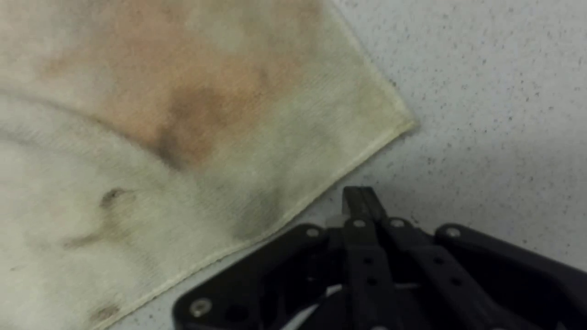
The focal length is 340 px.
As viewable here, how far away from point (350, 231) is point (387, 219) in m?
0.018

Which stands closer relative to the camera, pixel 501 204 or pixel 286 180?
pixel 286 180

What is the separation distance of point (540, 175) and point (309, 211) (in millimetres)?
146

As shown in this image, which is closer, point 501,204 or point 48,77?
point 48,77

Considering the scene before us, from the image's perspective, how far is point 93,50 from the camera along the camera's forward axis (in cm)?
15.3

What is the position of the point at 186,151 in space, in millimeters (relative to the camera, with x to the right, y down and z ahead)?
(-54, -7, 168)

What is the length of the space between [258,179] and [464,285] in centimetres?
11.3

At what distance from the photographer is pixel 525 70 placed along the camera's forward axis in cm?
19.2

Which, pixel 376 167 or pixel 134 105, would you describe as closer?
pixel 134 105

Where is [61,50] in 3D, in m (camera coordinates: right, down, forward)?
(-0.105, -0.052, 0.151)

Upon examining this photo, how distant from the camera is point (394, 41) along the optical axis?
0.176 m

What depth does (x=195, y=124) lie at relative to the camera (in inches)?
6.57

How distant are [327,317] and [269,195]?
0.328ft

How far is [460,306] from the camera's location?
78 mm

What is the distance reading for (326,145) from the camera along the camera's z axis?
7.09 inches

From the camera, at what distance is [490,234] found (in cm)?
21.1

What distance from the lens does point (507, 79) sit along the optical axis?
7.51 inches

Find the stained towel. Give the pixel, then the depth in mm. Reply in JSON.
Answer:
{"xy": [220, 105], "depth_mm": 167}
